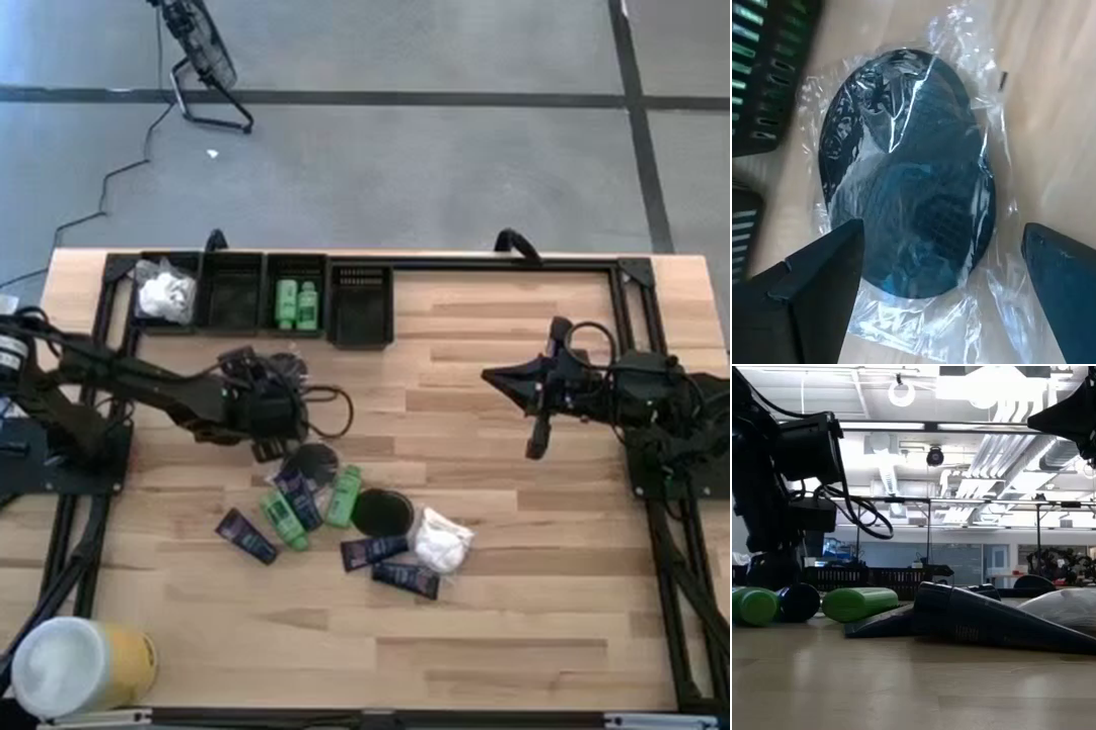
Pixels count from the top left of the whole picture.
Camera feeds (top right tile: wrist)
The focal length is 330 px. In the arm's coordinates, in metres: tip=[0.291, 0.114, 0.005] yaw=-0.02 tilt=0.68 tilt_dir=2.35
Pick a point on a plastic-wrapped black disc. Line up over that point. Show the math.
Plastic-wrapped black disc: pixel (905, 192)
Spot straight below the gripper: (946, 241)
Offset right in the picture ≈ -0.012 m
Offset up in the picture ≈ 0.017 m
Picture right, in the arm's axes = (cos(yaw), sin(yaw)) = (cos(-0.02), sin(-0.02)) = (1.000, -0.020)
Picture up, in the arm's axes = (-sin(yaw), cos(yaw)) = (0.020, 1.000)
Move = offset right * picture right + offset up * picture up = -0.012 * (1.000, -0.020) + 0.017 * (0.020, 1.000) = (-0.012, 0.017) m
Target = tip + move = (0.291, 0.114) + (-0.012, 0.017) = (0.279, 0.131) m
Length of the move = sqrt((-0.012)^2 + 0.017^2) = 0.021 m
Lined up before the move (within 0.02 m)? 0.021 >= 0.02, so no
